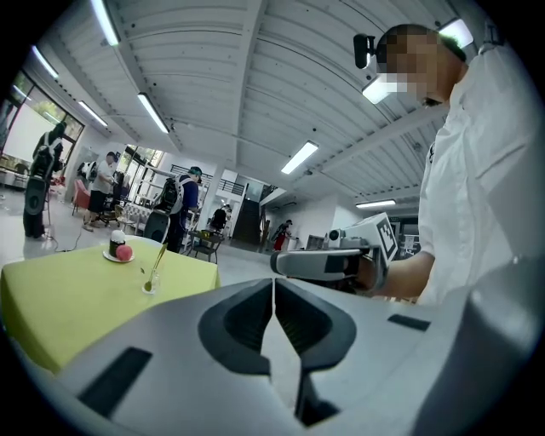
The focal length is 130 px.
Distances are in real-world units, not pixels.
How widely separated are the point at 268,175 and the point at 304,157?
192.2 centimetres

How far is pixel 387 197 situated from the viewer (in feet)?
8.563

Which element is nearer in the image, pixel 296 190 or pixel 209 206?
pixel 209 206

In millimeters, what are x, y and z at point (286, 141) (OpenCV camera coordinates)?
(243, -1384, 2182)

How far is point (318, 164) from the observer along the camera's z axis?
8.527ft

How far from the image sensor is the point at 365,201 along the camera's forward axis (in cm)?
306.4

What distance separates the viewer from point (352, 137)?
5.317ft

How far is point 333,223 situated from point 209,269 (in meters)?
3.360

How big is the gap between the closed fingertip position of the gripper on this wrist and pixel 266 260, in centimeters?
387.0

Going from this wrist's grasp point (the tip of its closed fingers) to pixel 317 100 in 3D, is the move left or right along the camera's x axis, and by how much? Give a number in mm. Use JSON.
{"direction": "right", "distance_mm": 544}

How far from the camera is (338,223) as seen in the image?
338.3 centimetres

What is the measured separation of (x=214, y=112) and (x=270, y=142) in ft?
3.810

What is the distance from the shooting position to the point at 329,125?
1.571m

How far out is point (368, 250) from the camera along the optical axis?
5.41 inches

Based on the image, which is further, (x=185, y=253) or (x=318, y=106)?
(x=185, y=253)

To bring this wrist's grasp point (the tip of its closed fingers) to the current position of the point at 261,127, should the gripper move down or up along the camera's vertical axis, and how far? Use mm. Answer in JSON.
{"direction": "up", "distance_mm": 1593}

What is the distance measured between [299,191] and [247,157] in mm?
1901

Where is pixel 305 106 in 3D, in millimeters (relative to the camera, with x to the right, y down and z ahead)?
(426, -1478, 1384)

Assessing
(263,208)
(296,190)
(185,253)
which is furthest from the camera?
(263,208)

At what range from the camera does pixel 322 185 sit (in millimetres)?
3368

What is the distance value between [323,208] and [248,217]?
2.498 m

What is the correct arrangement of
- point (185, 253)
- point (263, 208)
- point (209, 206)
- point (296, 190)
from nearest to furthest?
1. point (185, 253)
2. point (209, 206)
3. point (296, 190)
4. point (263, 208)

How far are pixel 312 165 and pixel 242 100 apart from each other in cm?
192.0

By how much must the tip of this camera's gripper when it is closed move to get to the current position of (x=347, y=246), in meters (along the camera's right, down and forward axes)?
(0.097, -0.010, 0.057)

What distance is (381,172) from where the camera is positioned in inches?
83.27

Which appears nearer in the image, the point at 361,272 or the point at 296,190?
the point at 361,272

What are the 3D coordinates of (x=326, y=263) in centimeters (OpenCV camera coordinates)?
(5.5, 4.9, 12.3)
